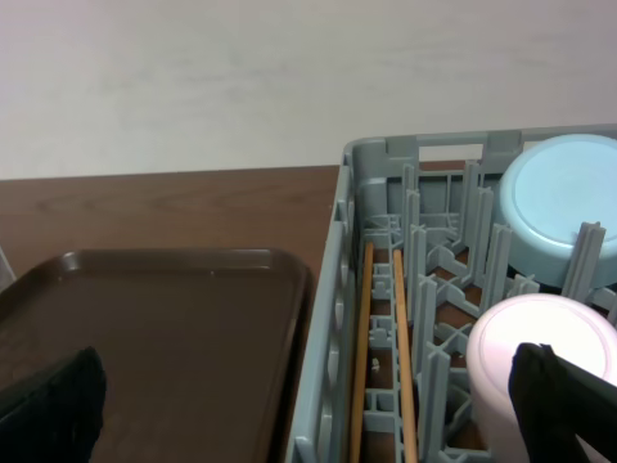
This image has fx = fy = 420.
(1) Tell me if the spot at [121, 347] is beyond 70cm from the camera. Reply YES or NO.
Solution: NO
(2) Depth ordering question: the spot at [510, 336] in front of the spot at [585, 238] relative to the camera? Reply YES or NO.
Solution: YES
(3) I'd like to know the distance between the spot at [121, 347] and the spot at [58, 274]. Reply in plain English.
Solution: It's about 15.8cm.
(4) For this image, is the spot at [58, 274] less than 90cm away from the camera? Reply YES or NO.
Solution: YES
